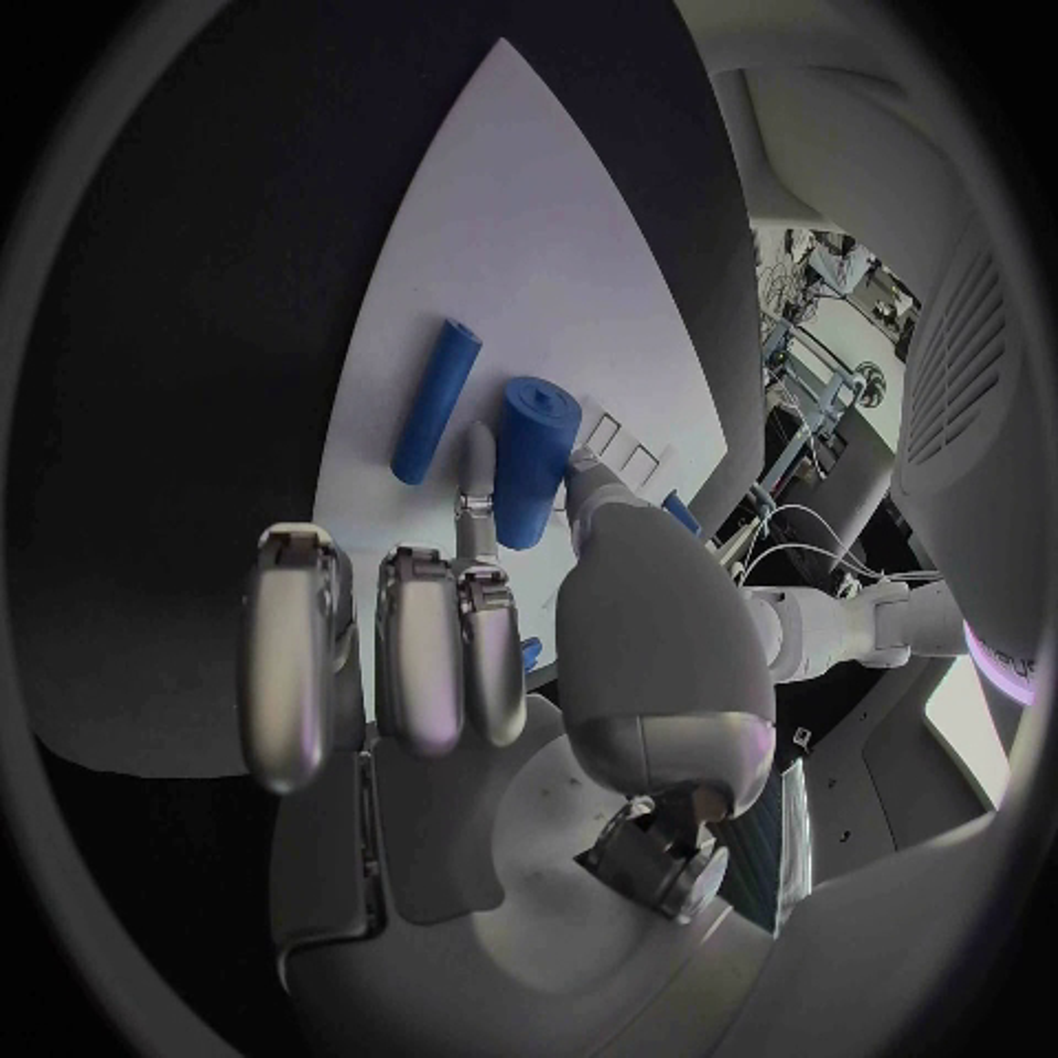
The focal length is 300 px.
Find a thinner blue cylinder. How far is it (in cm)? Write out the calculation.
Pixel: (433, 400)
Opposite edges: (400, 478), (465, 326)
Size in the image = √((465 − 400)² + (478 − 326)²) = 165 px
Physical size ≈ 5.1 cm
Distance from the camera = focal length × physical size ÷ size in the image = 300 × 5.1 ÷ 165 = 9.3 cm
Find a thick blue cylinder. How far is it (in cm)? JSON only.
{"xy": [532, 457], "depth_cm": 11.4}
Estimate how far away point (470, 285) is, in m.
0.09
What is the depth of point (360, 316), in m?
0.07
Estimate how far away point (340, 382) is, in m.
0.08
